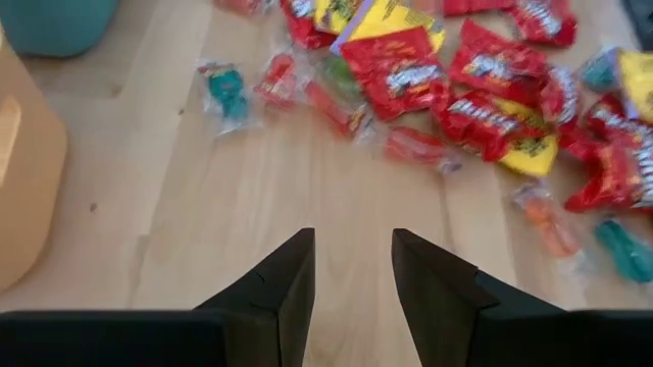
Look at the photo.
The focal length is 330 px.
Q: On which side of the candy at <497, 65>, left or right as the camera sees it, should a brace go so it doesn't tip when the gripper pulls it sideways? Answer in JSON.
A: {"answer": "left"}
Q: If this image were projected onto a thin screen and watched from behind the screen, would the candy at <497, 65> appear to the right or left of the yellow packet at <382, 18>? Answer in JSON.
A: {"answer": "left"}
